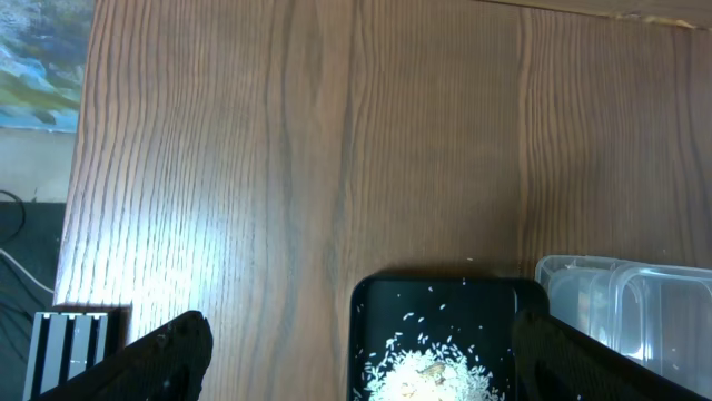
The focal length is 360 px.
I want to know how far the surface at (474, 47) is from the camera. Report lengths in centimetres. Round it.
40 centimeters.
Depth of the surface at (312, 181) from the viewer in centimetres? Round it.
37 centimeters.
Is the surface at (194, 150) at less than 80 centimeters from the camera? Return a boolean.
True
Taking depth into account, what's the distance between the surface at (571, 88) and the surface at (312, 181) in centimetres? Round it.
31 centimeters.
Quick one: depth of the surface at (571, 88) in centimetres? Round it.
41 centimeters.
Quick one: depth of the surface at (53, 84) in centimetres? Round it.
75 centimeters.
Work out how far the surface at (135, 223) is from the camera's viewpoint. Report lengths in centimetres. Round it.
34 centimeters.
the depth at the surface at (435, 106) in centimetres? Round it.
39 centimeters.
